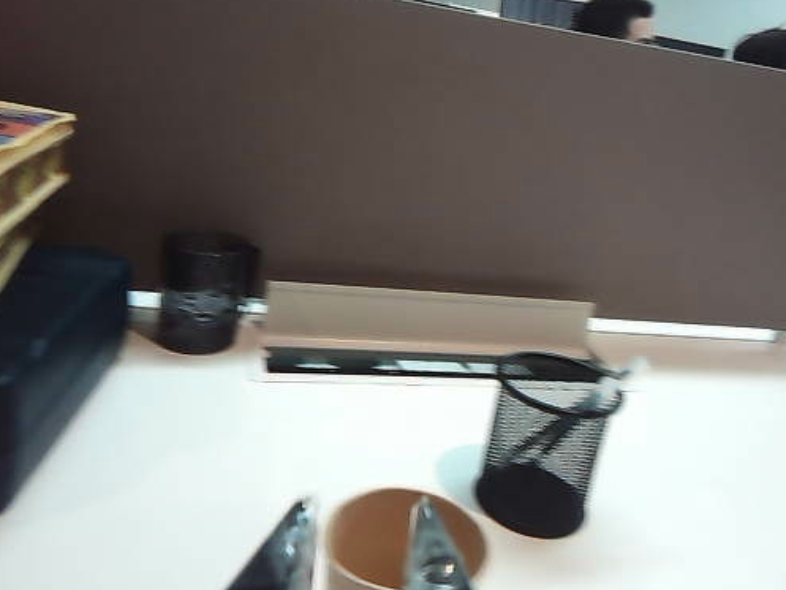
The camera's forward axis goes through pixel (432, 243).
Where does the beige paper cup lie, in millimeters, relative to the point between the gripper's closed fingertips? Use camera axes x right, y down, z forward. -> (-22, 102, 256)
